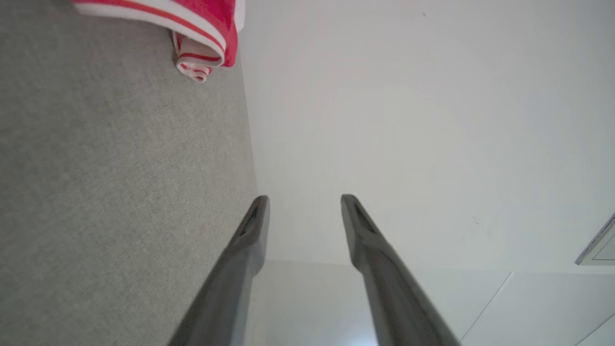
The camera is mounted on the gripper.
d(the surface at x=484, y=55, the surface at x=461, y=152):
0.22 m
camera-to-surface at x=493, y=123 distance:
0.53 m
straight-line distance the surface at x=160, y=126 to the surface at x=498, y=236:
0.86 m
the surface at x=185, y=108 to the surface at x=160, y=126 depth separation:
0.04 m
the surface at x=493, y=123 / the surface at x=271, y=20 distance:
0.54 m
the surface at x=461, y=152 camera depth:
0.57 m
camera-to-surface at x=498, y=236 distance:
0.67 m
